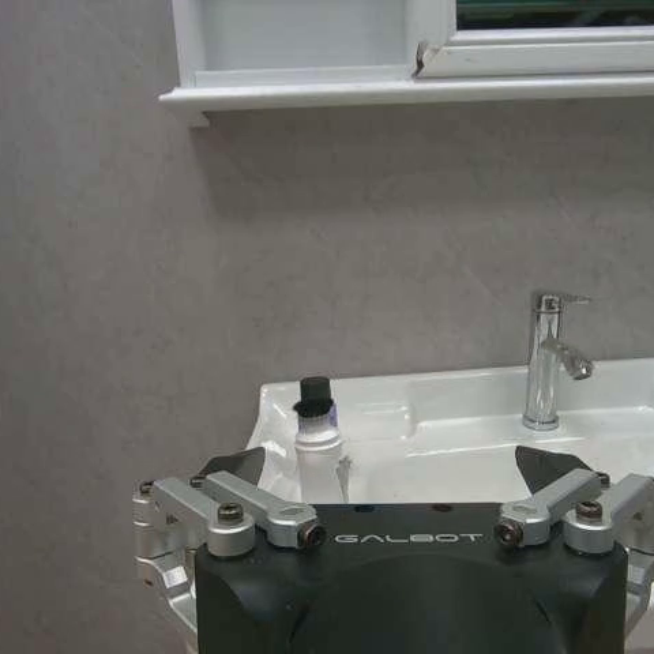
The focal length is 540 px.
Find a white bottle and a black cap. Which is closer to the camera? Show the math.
White bottle: at (316, 443), depth ≈ 42.5 cm
Black cap: at (314, 387), depth ≈ 57.7 cm
Depths: 42.5 < 57.7
Closer to the camera: white bottle
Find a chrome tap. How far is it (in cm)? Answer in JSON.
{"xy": [547, 353], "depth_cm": 71.5}
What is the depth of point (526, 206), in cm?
76.6
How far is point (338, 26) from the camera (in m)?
0.71
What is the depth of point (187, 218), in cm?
73.5
